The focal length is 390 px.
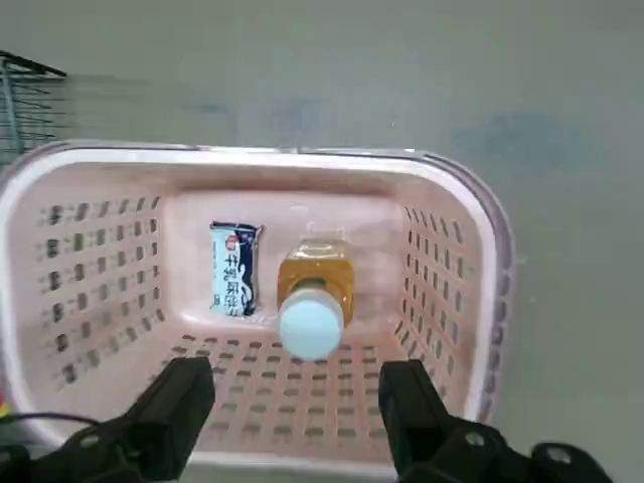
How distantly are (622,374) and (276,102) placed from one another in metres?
0.45

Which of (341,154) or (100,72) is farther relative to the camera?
(100,72)

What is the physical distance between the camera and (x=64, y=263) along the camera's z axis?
26.2cm

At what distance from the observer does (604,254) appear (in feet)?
1.24

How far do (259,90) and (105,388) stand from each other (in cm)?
28.2

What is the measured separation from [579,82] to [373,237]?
0.767 ft

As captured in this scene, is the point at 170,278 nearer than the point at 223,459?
No

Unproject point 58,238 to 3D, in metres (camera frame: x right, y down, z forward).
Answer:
(-0.176, -0.004, 0.255)

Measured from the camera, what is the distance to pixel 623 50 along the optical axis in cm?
34.5

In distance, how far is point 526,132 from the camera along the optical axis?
1.183 feet

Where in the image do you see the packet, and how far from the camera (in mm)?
(236, 269), 368 mm

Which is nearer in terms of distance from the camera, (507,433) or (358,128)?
(358,128)

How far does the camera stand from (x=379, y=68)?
0.36 metres

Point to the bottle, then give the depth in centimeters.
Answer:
[313,293], 24.0 centimeters

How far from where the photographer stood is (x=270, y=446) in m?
0.26

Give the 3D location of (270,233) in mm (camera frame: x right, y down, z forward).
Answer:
(-54, -12, 383)

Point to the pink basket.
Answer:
(59, 293)

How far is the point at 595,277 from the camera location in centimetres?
38.2

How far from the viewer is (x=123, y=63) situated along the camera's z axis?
0.36 meters
